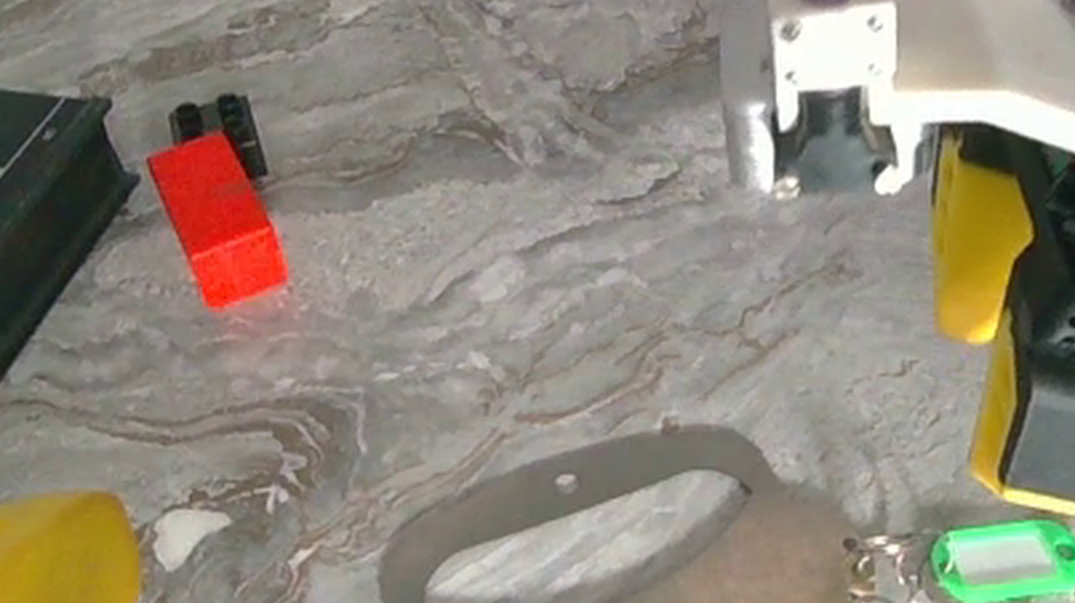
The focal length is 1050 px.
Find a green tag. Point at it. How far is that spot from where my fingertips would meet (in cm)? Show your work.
Where the fingertips would meet: pixel (657, 552), depth ≈ 9.3 cm
Green tag: pixel (1009, 561), depth ≈ 31.2 cm
Forward = object depth - fingertip depth = 31.2 - 9.3 = 21.9 cm
Right of the fingertips ≈ 10.9 cm
Down from the fingertips ≈ 8.6 cm
Distance = √(forward² + right² + down²) = √(21.9² + 10.9² + 8.6²) = 25.9 cm
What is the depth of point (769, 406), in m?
0.352
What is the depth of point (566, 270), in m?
0.394
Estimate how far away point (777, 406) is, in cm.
35.2
